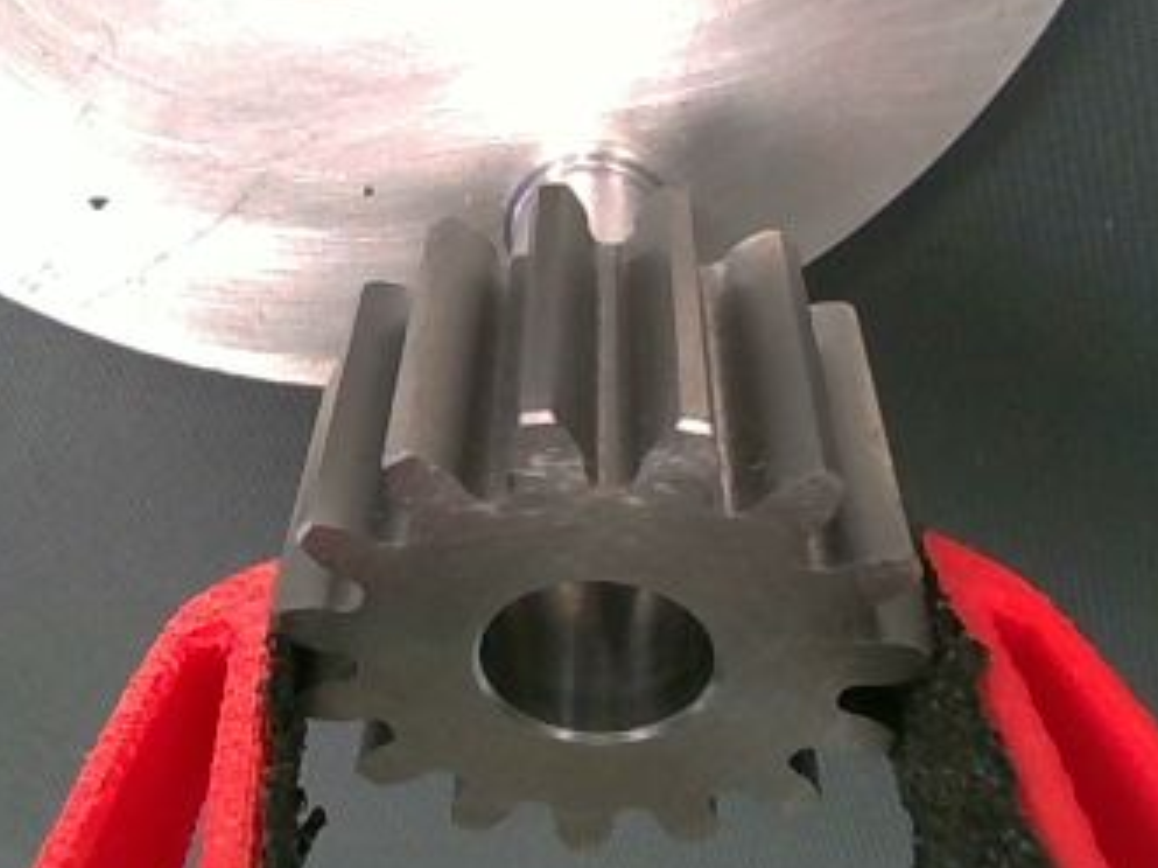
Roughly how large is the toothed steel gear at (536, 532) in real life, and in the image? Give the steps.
Physical span: about 3.8 cm
Endpoints: (281, 599), (884, 443)
Span in pixels = sqrt((884 - 281)^2 + (599 - 443)^2) = 623 px
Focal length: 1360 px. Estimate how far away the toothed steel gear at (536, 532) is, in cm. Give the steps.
Depth = focal length * physical span / span in pixels = 1360 * 3.8 / 623 = 8.3 cm
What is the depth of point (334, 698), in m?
0.09
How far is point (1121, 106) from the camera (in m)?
0.13
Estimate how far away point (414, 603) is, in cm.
8.2
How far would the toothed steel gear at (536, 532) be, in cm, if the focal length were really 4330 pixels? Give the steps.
Depth = focal length * physical span / span in pixels = 4330 * 3.8 / 623 = 26.4 cm
